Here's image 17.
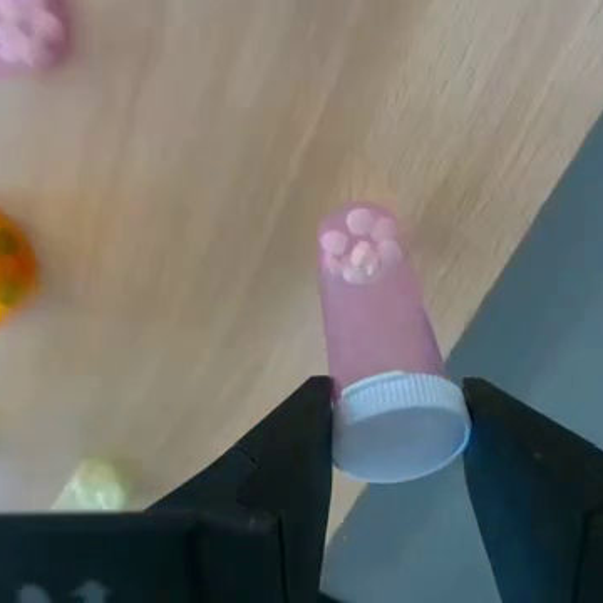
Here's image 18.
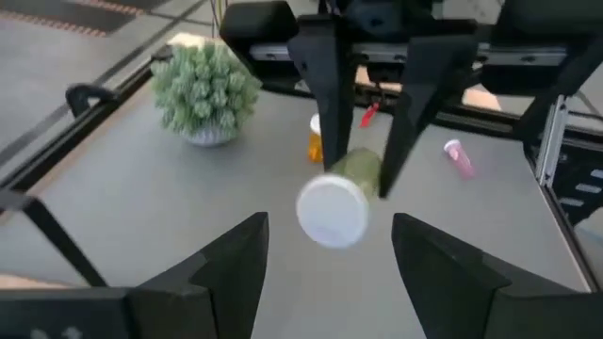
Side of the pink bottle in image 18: right.
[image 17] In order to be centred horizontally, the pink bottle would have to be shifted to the left.
